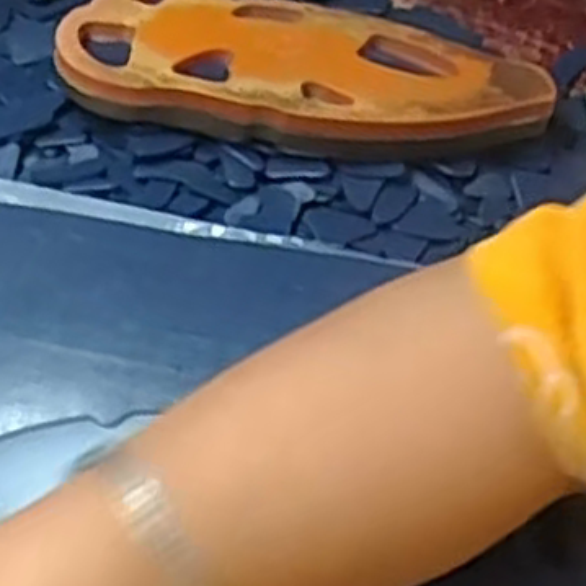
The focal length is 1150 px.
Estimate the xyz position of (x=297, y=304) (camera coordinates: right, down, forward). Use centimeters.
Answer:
(0.2, 0.4, 46.5)

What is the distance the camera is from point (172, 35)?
55.8cm

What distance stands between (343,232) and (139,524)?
28.1cm

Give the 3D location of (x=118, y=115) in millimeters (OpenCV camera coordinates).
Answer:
(-82, -83, 531)

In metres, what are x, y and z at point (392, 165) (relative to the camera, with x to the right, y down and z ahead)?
(0.046, -0.059, 0.537)

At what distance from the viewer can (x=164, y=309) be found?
0.459 metres

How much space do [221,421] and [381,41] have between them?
0.343m

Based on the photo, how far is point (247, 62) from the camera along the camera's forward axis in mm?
548

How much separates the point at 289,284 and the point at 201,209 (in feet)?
0.255

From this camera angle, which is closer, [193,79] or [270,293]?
[270,293]

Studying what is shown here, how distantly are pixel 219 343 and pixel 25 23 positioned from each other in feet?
0.903

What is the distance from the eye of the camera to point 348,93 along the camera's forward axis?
540 millimetres

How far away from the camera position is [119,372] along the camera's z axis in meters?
0.441

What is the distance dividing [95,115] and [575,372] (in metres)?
0.314

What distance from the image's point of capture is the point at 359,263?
482 millimetres

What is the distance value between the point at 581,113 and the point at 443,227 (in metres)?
0.127

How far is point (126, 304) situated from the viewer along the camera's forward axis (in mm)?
459

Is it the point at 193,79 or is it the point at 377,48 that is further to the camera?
the point at 377,48

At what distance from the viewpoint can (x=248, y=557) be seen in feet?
0.883

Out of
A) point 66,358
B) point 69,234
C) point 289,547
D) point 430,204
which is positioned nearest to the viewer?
point 289,547

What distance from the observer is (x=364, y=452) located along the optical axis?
0.949 feet

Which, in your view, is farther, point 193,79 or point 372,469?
point 193,79

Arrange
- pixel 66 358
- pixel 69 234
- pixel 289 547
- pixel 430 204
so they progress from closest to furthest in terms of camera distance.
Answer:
1. pixel 289 547
2. pixel 66 358
3. pixel 69 234
4. pixel 430 204
